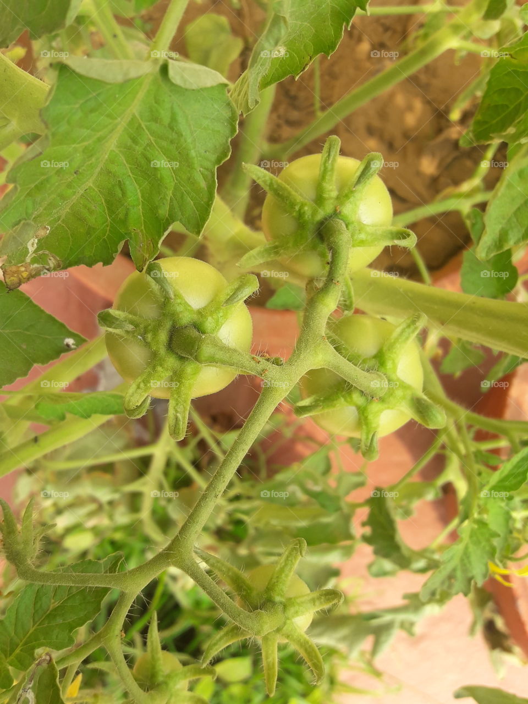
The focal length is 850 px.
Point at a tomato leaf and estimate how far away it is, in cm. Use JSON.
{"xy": [79, 405], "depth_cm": 24.6}
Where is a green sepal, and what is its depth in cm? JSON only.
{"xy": [181, 399], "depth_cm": 19.1}
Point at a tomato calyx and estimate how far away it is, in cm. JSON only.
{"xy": [325, 210], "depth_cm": 20.2}
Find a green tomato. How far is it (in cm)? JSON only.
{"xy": [150, 306], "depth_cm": 19.9}
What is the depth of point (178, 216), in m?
0.20
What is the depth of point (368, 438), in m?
0.21
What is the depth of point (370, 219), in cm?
20.9
